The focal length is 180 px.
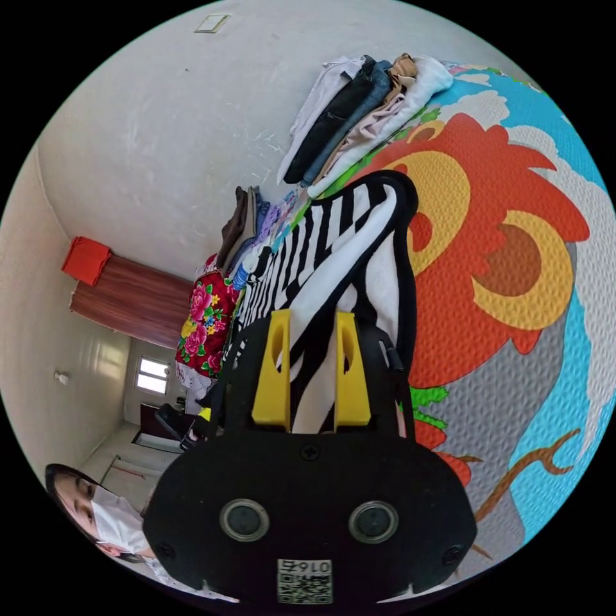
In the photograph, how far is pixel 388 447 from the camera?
0.045 meters

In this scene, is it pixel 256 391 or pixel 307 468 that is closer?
pixel 307 468

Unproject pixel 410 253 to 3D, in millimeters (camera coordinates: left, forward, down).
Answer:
(-115, 182, -69)

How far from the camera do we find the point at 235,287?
1212mm

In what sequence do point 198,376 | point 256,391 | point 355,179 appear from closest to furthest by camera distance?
point 256,391 → point 355,179 → point 198,376

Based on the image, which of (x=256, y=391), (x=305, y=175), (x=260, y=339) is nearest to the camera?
(x=256, y=391)

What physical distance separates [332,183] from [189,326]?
5.246 feet

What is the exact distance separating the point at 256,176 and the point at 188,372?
1493mm

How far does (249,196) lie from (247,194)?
0.104m

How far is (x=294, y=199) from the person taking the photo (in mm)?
902

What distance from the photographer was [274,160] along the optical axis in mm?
761

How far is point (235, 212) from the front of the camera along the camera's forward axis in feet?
2.986

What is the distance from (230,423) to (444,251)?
0.212 metres

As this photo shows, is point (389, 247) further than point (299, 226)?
No

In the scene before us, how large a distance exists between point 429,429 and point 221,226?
1.602m

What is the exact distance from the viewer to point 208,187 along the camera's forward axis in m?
0.896

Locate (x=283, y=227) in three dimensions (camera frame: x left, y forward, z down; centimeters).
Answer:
(13.9, 85.9, -44.2)

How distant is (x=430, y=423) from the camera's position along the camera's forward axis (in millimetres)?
115

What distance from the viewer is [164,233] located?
126.9 centimetres

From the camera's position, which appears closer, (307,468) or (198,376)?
(307,468)

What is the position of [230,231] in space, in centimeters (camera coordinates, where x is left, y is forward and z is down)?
(46.1, 91.9, -47.0)

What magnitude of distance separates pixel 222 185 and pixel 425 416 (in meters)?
1.354

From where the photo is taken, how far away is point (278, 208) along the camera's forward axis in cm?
103.3
